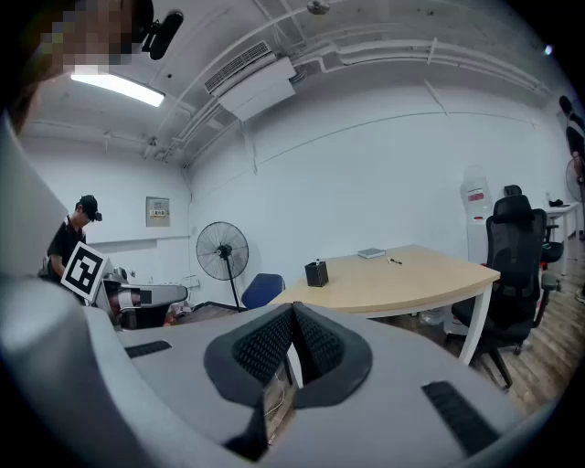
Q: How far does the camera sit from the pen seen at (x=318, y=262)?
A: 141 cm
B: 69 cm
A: B
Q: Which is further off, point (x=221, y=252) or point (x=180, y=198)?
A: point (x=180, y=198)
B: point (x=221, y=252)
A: A
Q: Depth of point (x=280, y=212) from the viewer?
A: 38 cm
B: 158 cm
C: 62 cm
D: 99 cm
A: B
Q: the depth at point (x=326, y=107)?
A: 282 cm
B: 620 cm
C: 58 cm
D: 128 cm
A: D
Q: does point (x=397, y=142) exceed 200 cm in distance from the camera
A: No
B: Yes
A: A
